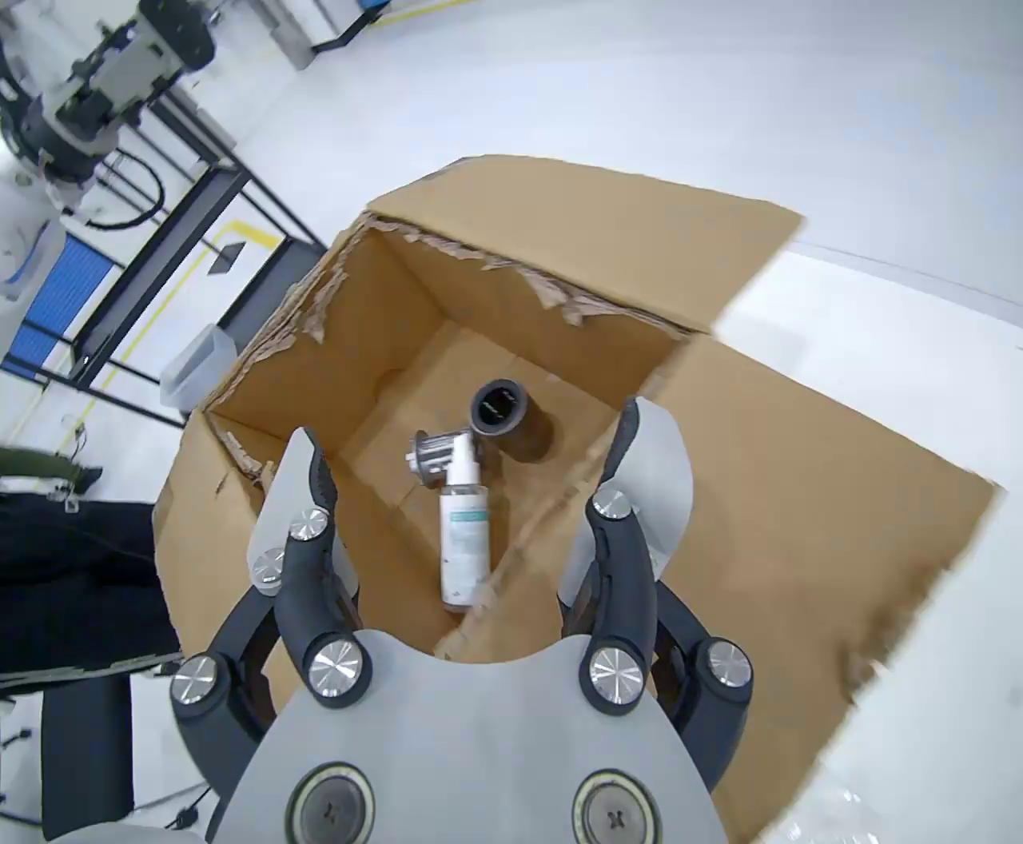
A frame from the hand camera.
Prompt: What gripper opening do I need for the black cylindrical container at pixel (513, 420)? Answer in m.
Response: 0.046

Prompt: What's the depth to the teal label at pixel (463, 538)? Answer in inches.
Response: 11.9

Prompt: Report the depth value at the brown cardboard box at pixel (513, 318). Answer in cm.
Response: 31.1

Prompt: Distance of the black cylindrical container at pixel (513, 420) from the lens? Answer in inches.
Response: 11.6

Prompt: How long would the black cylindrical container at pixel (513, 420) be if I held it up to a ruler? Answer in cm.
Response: 7.9

